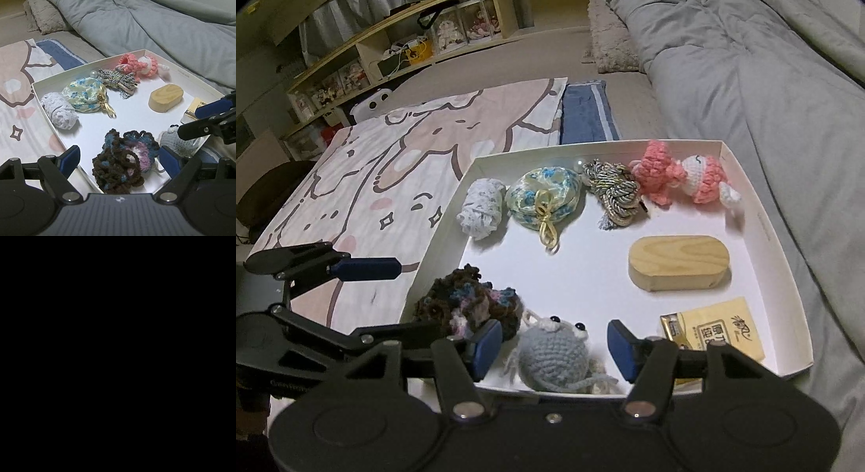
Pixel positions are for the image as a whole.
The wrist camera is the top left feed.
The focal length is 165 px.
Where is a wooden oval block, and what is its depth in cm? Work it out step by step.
Location: (165, 98)
Opposite edges: (159, 88), (172, 108)
Apparent size = sqrt((172 - 159)^2 + (108 - 88)^2) = 24 px
Physical size ≈ 4.9 cm
Depth = focal length * physical size / apparent size = 165 * 4.9 / 24 = 33.7 cm
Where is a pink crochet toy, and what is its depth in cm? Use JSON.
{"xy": [139, 63], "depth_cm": 36.4}
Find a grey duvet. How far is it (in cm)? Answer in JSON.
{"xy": [153, 14], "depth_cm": 46.3}
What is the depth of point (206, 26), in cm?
43.8
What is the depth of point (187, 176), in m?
0.07
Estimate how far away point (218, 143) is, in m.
0.29
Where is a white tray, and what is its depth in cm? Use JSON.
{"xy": [196, 80], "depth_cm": 35.3}
